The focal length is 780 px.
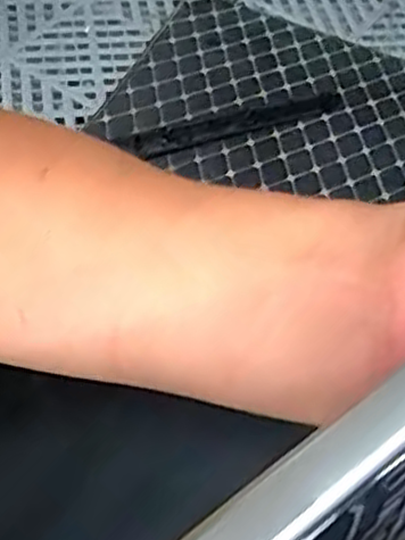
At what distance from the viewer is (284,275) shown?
23.4cm

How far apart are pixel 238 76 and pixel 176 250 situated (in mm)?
1039

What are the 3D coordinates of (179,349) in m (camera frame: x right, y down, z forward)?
(-0.008, 0.026, 0.255)

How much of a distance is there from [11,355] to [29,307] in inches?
1.12

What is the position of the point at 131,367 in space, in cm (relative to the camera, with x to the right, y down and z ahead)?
(-2.5, 3.4, 27.3)

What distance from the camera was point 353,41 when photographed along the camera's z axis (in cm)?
135.7

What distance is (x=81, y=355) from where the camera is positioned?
27.9cm

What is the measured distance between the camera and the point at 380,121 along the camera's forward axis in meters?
1.22

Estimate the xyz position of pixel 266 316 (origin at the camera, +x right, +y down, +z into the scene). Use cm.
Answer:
(1.9, 1.4, 23.5)

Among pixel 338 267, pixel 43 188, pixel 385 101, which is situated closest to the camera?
pixel 338 267

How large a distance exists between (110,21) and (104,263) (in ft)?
3.68

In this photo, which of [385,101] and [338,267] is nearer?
[338,267]

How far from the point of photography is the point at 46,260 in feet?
0.90

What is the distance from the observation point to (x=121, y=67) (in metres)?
1.22

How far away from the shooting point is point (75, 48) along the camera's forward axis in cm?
123.5

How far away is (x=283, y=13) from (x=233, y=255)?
1.24 meters

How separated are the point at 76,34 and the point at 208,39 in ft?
0.73

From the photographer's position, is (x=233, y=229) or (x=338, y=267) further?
(x=233, y=229)

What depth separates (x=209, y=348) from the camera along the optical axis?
248 millimetres

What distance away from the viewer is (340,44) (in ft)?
4.33

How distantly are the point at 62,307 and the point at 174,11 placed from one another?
3.785 feet

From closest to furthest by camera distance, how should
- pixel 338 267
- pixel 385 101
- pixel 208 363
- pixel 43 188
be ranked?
pixel 338 267
pixel 208 363
pixel 43 188
pixel 385 101
